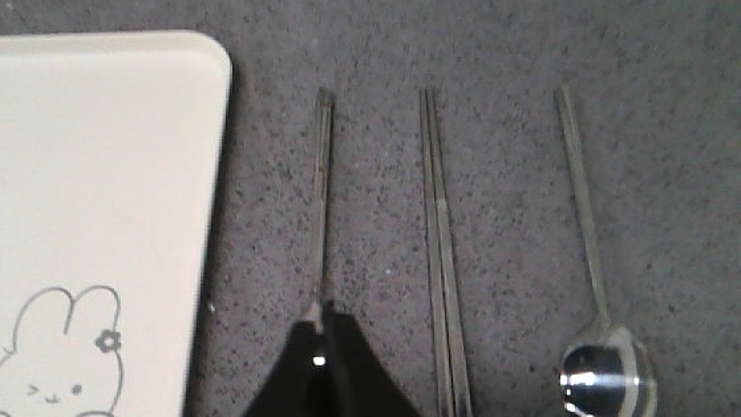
1. Which way is the white plate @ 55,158, left or right of the gripper jaws?
Left.
2. Estimate the left/right move needed to align the gripper with the slim silver utensil @ 450,356. Give it in inches.
Right: 2.2 inches.
3. Up or down in my own frame, to aim at the spoon?
Down.
4. Need to know: does aligning with the spoon require a leftward move of the jaws? (yes/no)
No.
